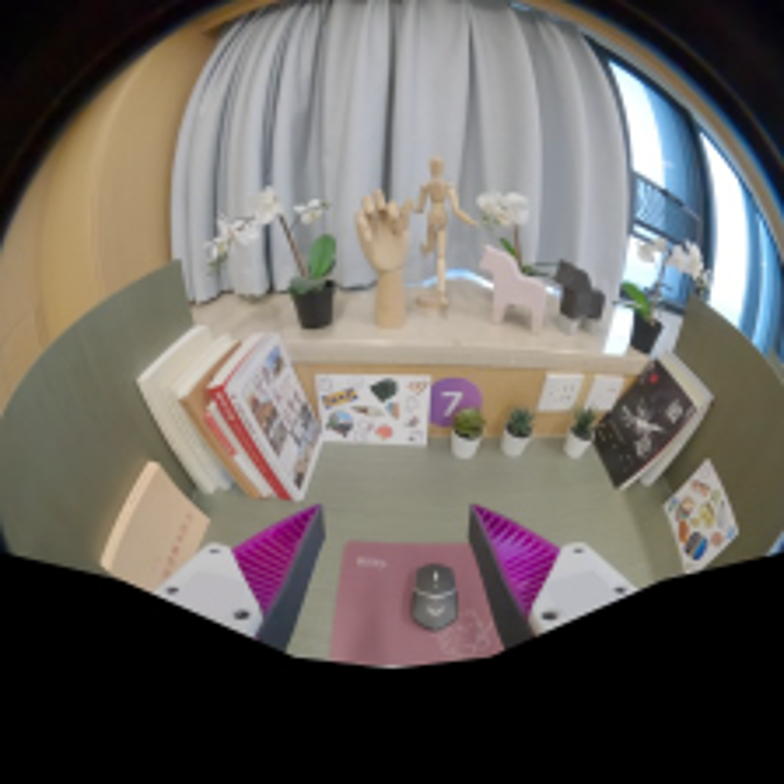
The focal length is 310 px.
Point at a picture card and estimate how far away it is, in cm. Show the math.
Location: (351, 411)
Opposite edges: (320, 409), (428, 409)
Apparent span = 428 - 320 = 108 px
Actual span ~ 21.2 cm
Distance = focal length * actual span / apparent span = 310 * 21.2 / 108 = 60.9 cm
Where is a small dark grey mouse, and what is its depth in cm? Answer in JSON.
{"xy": [435, 603], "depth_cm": 31.6}
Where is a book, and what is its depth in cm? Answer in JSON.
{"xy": [155, 530], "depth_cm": 31.8}
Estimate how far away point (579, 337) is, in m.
0.559
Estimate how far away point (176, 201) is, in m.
0.568
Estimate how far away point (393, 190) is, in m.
0.658
